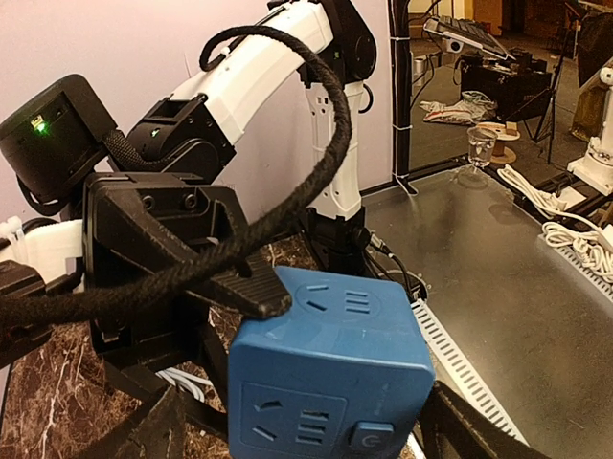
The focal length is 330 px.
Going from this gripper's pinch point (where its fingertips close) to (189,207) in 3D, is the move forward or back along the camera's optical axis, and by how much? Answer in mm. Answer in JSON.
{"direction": "forward", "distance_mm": 44}

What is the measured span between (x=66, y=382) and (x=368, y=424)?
2.041ft

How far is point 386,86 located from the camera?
0.643m

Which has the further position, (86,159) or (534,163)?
(534,163)

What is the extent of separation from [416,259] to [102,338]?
54.8 centimetres

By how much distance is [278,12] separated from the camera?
289mm

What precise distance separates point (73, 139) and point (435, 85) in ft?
13.344

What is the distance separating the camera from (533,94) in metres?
2.570

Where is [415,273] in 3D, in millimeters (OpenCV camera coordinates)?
(208, 77, 560)

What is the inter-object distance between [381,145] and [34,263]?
72.6 centimetres

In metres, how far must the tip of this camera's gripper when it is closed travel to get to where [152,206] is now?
0.093

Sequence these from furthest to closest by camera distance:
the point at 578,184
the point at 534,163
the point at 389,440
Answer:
the point at 534,163
the point at 578,184
the point at 389,440

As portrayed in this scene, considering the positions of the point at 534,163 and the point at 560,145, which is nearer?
the point at 534,163

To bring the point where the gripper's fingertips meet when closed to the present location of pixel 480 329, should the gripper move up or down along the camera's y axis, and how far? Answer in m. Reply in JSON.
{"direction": "down", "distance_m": 0.101}

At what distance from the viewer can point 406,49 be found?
0.578 m

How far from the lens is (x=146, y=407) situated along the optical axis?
74 millimetres

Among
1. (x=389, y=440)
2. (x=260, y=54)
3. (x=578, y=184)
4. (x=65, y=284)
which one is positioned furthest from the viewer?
(x=578, y=184)

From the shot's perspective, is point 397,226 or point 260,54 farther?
point 397,226

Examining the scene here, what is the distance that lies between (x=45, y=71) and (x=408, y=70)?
2.319 feet

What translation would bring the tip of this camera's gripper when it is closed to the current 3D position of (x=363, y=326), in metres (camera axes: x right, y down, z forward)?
(0.017, -0.025, 0.004)

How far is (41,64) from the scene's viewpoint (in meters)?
0.403

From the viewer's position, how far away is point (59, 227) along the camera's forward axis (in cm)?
12.3

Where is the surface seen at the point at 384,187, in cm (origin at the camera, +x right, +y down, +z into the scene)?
(21.1, -10.5, 78.5)

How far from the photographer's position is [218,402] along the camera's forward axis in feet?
1.395

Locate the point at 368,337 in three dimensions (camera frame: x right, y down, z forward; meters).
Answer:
(0.020, 0.031, 0.091)

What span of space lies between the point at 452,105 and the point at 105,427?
3517 millimetres

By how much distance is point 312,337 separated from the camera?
8.9 centimetres
